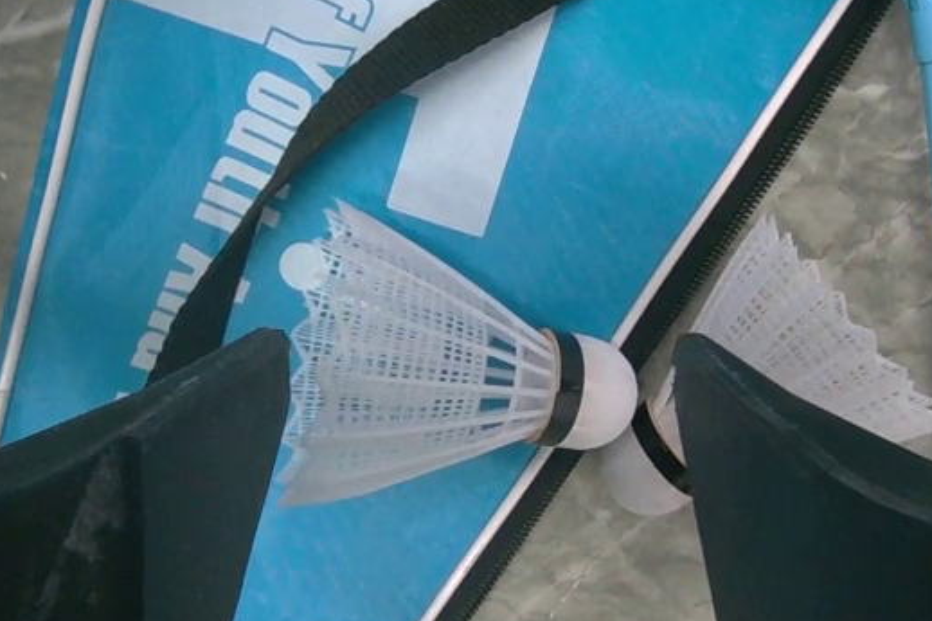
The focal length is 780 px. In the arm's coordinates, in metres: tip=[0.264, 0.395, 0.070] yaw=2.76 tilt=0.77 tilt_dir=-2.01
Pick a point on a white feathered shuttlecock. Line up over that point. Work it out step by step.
White feathered shuttlecock: pixel (432, 380)
Going straight down, the gripper lands at: (476, 337)
Error right in the image ≈ -0.009 m
Error up in the image ≈ -0.008 m
Image right, in the arm's axes = (cos(yaw), sin(yaw)) = (cos(2.76), sin(2.76)) = (-0.928, 0.372)
Image up, in the arm's axes = (-sin(yaw), cos(yaw)) = (-0.372, -0.928)
Move = error right * image right + error up * image up = -0.009 * (-0.928, 0.372) + (-0.008) * (-0.372, -0.928) = (0.011, 0.004) m
Target = tip + move = (0.264, 0.395) + (0.011, 0.004) = (0.275, 0.399) m
Length of the move = sqrt(0.011^2 + 0.004^2) = 0.012 m
Lined up to begin with (within 0.02 m)? 0.012 < 0.02, so yes
